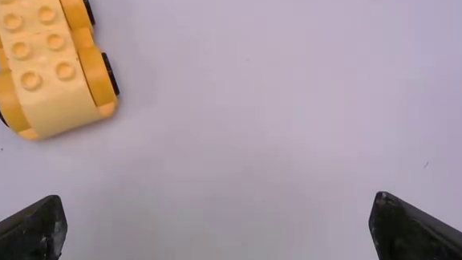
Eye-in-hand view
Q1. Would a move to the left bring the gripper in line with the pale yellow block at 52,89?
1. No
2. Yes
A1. 2. Yes

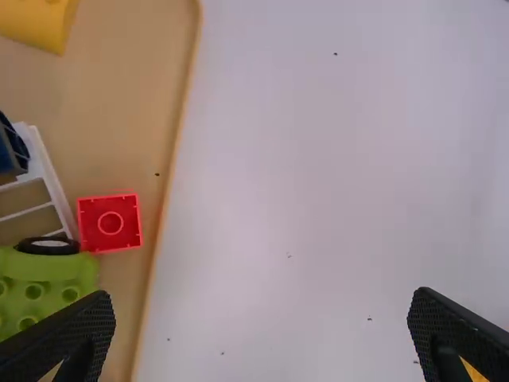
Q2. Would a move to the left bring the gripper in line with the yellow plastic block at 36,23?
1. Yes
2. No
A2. 1. Yes

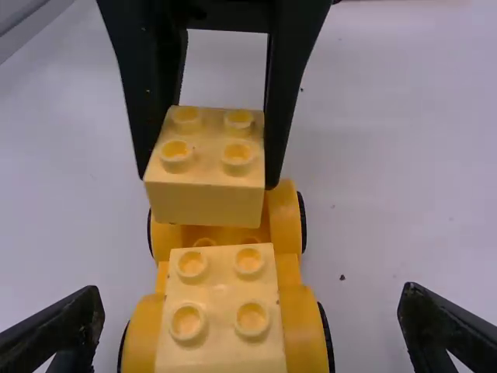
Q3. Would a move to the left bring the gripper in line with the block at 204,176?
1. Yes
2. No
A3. 1. Yes

